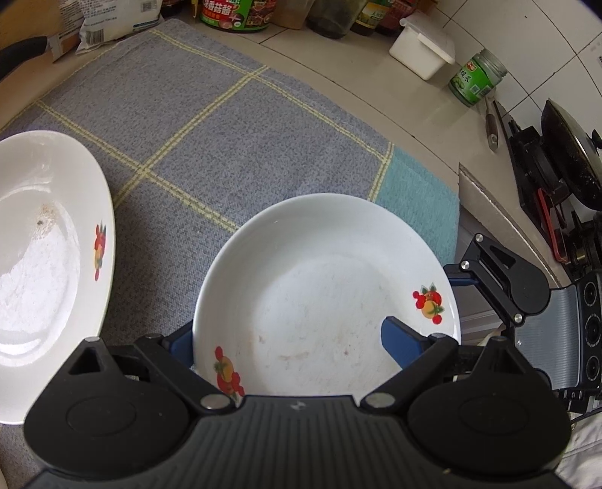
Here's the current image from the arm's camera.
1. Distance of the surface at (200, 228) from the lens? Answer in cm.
Somewhere near 17.2 centimeters.
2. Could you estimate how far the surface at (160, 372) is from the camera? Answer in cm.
Maybe 7.0 centimeters.
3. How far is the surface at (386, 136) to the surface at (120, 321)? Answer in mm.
About 295 millimeters apart.
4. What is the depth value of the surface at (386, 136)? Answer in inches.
The depth is 10.9 inches.
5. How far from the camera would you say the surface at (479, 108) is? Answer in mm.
Depth: 473 millimeters.
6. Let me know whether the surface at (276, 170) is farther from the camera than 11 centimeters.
Yes
